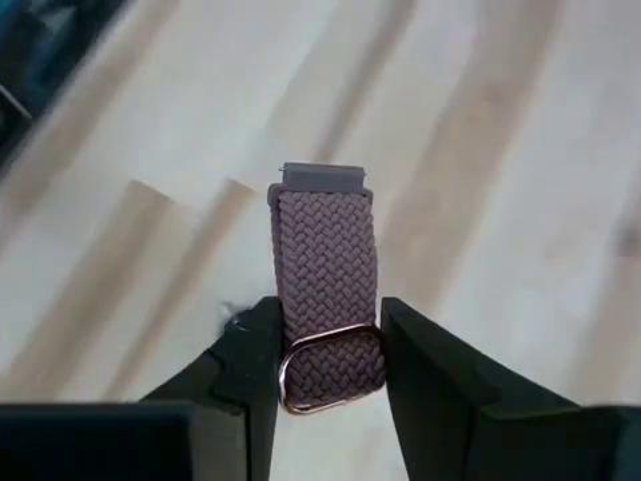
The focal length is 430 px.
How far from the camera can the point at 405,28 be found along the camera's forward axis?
26.5cm

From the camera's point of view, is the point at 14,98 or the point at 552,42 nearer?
the point at 14,98

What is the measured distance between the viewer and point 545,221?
264 mm

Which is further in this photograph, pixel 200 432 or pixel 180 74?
pixel 180 74

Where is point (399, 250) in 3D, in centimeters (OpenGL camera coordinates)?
(4.3, -0.6, -24.1)

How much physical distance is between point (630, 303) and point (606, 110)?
4.79 inches

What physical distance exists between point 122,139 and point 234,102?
2.46 inches

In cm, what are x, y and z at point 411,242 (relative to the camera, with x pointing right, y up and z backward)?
(5.0, -0.1, -24.3)

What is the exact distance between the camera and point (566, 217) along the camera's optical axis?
267 millimetres

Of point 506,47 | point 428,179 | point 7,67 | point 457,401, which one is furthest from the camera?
point 506,47

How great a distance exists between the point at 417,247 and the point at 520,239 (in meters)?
0.063

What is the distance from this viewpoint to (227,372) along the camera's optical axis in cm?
6.7

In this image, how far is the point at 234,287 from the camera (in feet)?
0.717

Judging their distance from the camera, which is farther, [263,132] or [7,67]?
[263,132]

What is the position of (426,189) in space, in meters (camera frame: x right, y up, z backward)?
(0.059, 0.029, -0.251)

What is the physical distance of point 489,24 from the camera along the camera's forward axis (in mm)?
279

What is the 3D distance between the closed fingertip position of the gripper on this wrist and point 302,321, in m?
0.019

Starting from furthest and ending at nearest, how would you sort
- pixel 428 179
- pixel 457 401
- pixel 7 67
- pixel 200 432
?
pixel 428 179 > pixel 7 67 > pixel 457 401 > pixel 200 432

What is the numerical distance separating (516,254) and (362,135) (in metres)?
0.111

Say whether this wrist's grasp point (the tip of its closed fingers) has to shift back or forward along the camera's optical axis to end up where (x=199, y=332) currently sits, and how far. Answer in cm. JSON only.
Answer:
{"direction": "forward", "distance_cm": 10.2}

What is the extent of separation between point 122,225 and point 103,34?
105 mm

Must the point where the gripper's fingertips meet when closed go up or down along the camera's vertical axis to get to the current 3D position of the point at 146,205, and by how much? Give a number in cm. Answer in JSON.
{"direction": "up", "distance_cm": 3.7}

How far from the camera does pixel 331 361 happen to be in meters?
0.092

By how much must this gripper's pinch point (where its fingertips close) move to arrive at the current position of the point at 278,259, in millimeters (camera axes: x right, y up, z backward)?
(-12, 15, 14)

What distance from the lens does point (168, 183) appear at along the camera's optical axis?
0.220 m

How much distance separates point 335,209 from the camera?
3.91 inches

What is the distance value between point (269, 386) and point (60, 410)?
4.6 centimetres
